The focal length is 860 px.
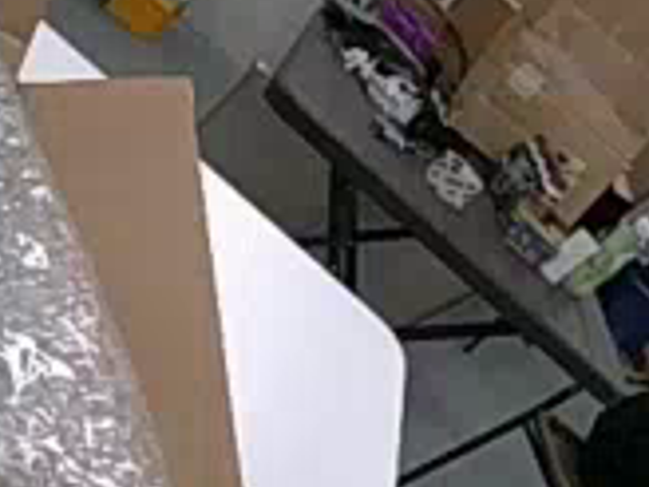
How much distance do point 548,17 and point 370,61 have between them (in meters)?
0.391

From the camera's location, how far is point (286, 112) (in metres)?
1.276

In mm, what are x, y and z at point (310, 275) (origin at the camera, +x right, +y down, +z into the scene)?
(-13, 27, 733)

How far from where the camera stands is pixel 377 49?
166.7 cm

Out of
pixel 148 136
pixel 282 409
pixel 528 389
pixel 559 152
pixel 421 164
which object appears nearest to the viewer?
pixel 148 136

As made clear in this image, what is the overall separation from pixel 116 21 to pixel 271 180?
1031 millimetres

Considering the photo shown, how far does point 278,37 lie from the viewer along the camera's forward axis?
140.58 inches

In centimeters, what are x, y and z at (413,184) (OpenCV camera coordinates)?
(13.8, -9.4, 136.7)

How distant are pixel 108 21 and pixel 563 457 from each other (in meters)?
2.105

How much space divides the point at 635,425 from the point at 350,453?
149.8 cm

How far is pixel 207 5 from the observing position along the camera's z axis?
3519 mm

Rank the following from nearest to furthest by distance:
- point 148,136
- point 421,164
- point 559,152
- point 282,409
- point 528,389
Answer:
point 148,136
point 282,409
point 421,164
point 559,152
point 528,389

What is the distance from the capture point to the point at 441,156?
1539 mm

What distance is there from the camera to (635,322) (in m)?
4.361

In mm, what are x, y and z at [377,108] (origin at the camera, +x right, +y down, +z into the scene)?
(90, -233, 1497)

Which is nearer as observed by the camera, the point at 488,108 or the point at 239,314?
the point at 239,314

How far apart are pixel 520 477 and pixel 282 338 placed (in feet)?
7.538

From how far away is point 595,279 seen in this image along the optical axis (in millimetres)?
1574

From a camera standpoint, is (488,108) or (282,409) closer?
(282,409)

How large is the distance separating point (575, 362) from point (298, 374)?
873 millimetres

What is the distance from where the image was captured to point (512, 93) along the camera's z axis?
176.9cm

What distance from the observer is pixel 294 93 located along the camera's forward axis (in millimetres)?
1283

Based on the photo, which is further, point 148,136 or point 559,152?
point 559,152
